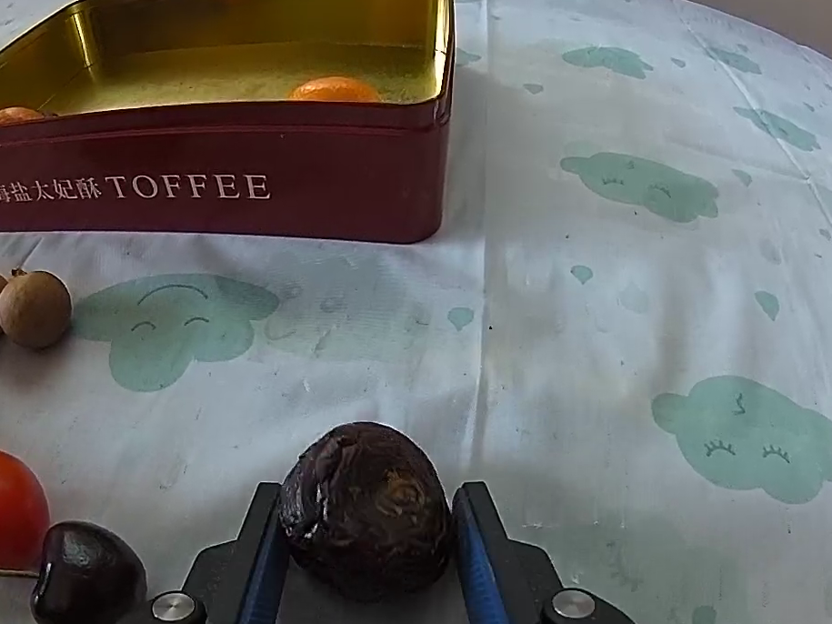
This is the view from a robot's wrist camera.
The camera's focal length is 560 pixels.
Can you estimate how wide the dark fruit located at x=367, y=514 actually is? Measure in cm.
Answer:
3.3 cm wide.
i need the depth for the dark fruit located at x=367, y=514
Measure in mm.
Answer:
Around 102 mm.
